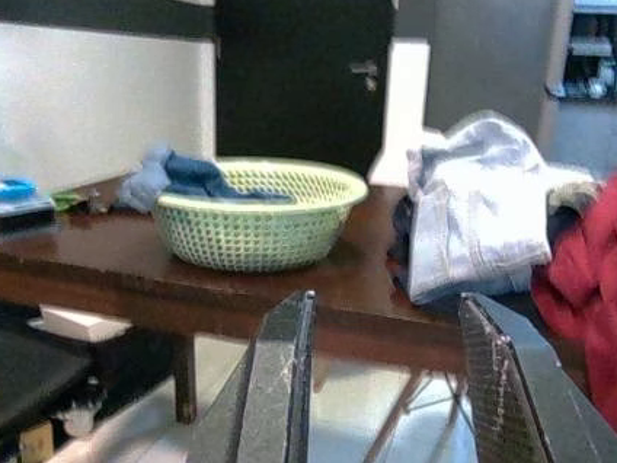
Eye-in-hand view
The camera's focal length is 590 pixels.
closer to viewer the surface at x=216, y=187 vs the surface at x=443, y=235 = surface at x=443, y=235
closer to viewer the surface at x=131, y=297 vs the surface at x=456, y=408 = surface at x=131, y=297
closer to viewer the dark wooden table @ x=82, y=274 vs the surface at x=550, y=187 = surface at x=550, y=187
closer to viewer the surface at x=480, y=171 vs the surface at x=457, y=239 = surface at x=457, y=239
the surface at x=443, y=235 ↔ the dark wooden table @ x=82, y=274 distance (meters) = 0.402
